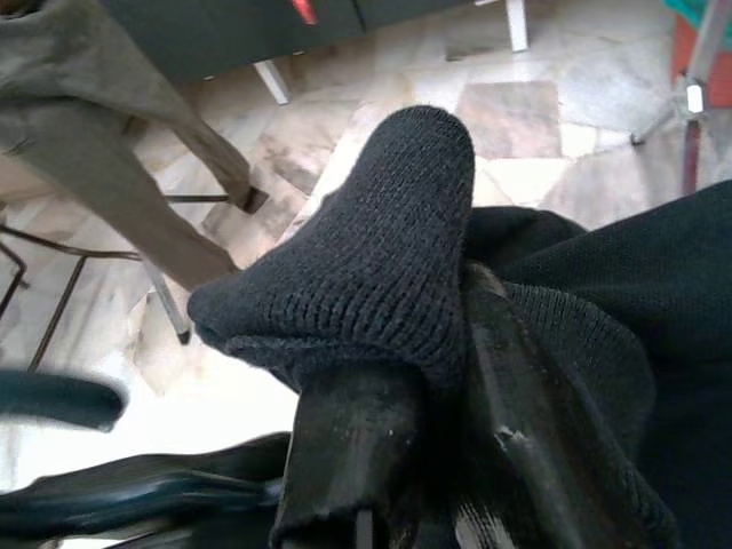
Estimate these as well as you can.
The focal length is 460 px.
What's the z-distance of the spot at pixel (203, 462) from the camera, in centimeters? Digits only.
12.9
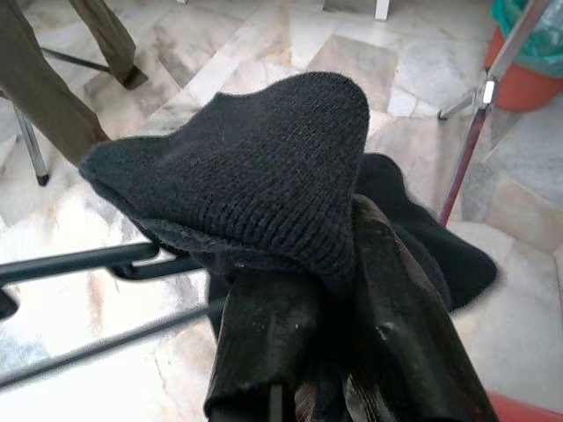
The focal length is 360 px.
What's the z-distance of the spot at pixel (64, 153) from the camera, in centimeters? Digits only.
89.4
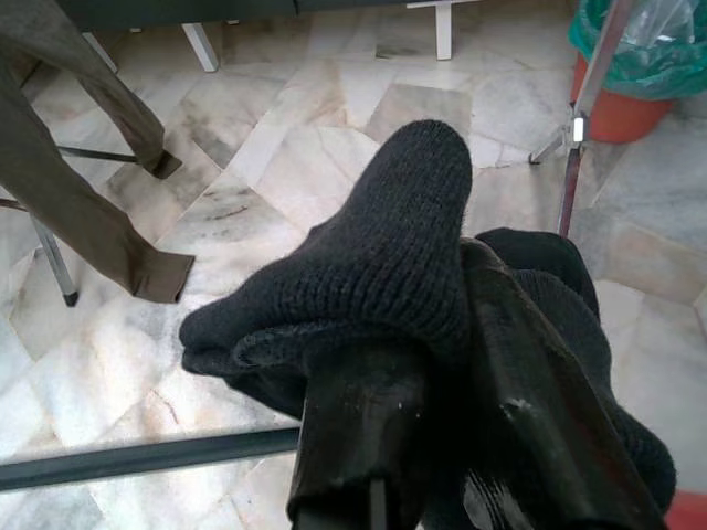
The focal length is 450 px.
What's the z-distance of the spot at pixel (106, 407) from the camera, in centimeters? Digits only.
93.8
